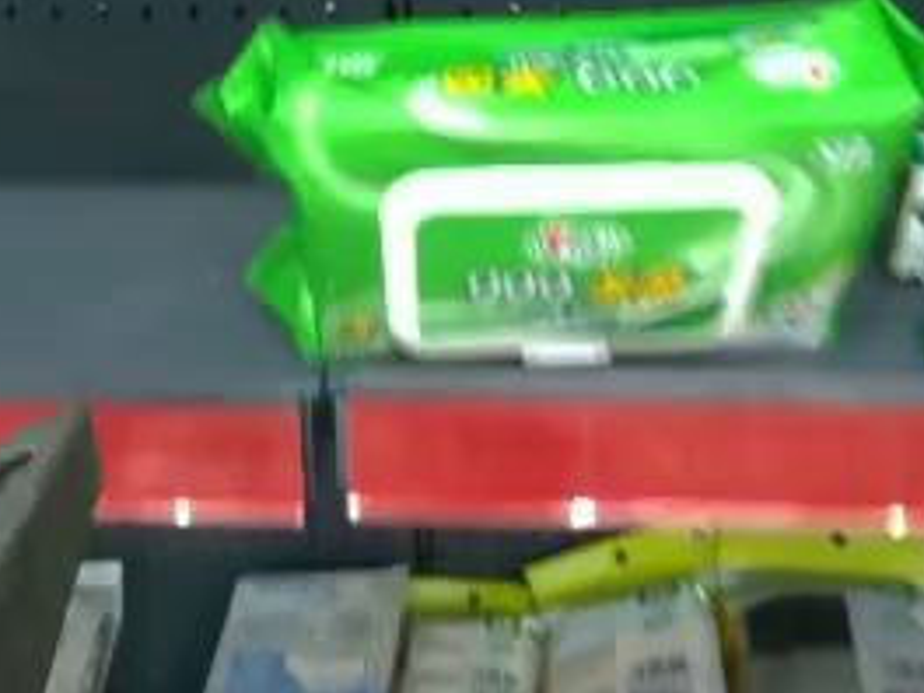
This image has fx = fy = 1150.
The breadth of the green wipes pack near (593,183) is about 0.106 meters.
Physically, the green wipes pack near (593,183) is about 0.180 meters in length.
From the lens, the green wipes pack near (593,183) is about 0.328 meters away.
